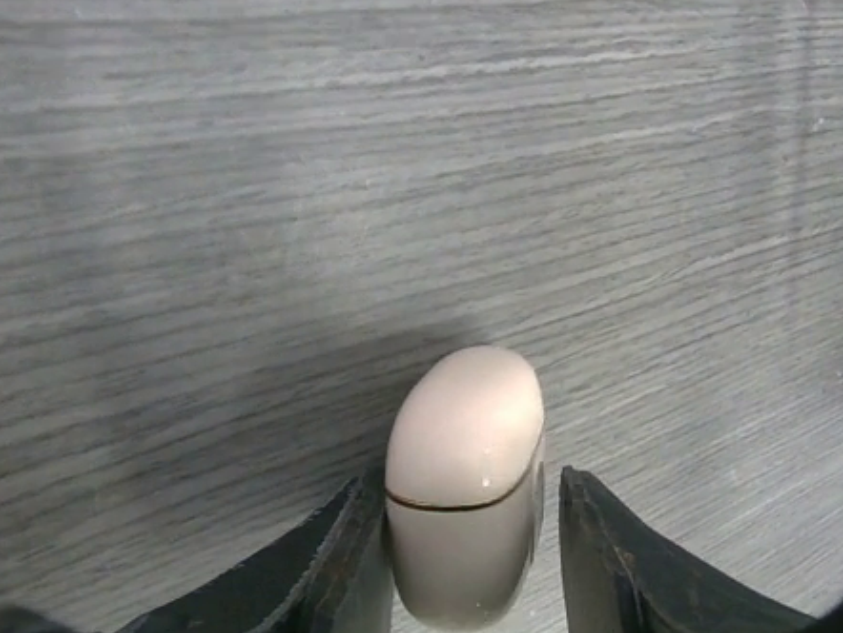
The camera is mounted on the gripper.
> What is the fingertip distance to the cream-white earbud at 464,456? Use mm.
27 mm
